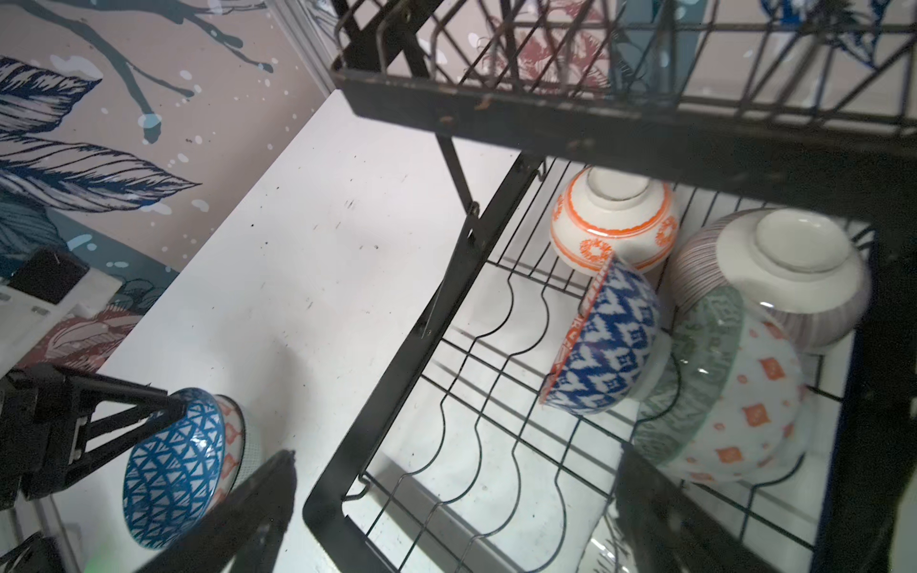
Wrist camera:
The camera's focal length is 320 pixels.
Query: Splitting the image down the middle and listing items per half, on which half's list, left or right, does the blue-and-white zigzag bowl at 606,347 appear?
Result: right
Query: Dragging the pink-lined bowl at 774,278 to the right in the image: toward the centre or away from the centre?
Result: away from the centre
